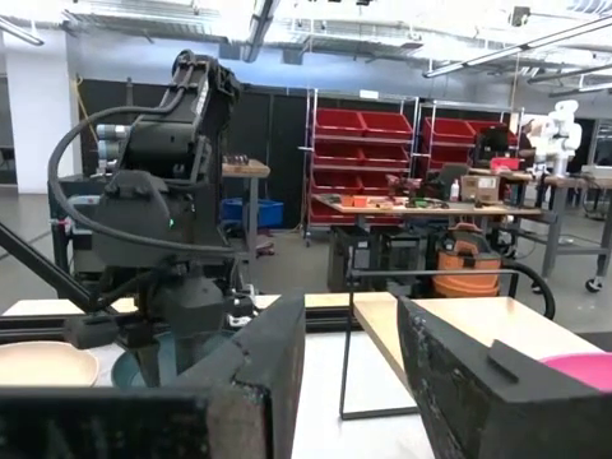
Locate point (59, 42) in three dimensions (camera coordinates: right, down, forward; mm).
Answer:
(-2772, -2098, 4572)

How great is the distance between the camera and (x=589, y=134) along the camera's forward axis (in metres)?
4.905

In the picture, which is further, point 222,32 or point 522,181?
point 222,32

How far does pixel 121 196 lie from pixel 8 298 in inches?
120.74

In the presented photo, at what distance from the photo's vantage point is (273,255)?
3.810 metres

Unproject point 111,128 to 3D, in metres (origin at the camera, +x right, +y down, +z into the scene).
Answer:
(-1.176, -0.613, 2.473)

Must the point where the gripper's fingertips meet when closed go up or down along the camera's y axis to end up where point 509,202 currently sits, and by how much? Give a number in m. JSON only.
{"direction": "up", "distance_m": 0.251}

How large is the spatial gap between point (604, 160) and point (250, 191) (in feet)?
14.546

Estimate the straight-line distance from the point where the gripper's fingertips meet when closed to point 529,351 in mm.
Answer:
314

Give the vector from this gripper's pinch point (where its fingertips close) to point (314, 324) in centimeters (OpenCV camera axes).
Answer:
(0.3, 14.0, 57.9)

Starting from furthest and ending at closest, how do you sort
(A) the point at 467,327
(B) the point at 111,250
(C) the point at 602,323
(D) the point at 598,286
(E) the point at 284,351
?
1. (D) the point at 598,286
2. (C) the point at 602,323
3. (A) the point at 467,327
4. (B) the point at 111,250
5. (E) the point at 284,351

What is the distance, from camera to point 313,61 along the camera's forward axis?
4.882 metres

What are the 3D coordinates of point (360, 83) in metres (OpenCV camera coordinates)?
(0.656, -1.767, 4.973)

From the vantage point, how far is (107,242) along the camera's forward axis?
1.059ft

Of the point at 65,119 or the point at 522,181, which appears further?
the point at 65,119

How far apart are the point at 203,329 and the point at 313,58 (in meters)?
4.986

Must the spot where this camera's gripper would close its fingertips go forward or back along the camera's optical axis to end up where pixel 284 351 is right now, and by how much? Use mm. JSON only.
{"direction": "back", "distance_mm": 38}

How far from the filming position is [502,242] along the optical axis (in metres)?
3.679

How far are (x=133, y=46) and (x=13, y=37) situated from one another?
1287 mm

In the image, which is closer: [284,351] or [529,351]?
[284,351]

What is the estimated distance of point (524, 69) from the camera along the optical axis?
493.5 cm

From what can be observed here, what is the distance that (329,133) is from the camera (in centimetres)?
382.1

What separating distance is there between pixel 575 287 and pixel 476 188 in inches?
45.40

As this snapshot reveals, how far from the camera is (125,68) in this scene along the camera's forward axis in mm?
4717

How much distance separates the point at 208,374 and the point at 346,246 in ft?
9.670

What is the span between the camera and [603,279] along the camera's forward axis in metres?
3.523

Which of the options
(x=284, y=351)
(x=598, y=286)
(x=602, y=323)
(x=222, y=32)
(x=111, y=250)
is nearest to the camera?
(x=284, y=351)
